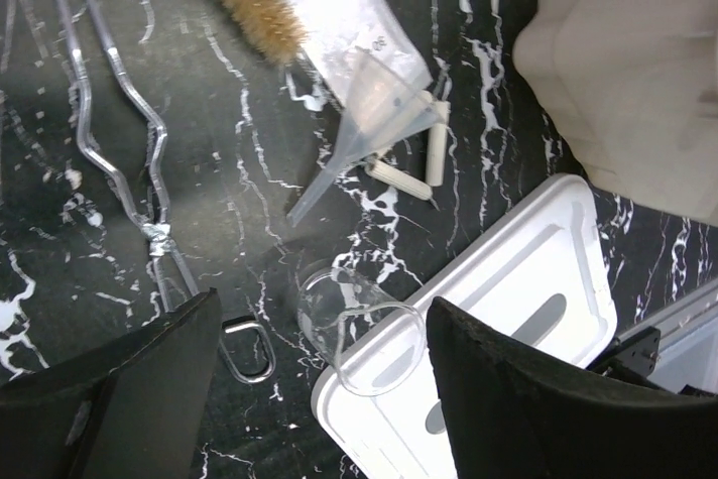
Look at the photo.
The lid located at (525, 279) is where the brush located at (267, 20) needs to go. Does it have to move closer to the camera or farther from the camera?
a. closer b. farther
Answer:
b
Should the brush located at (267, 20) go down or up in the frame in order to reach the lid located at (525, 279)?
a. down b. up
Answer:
a
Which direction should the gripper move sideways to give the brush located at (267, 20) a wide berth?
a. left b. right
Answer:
b
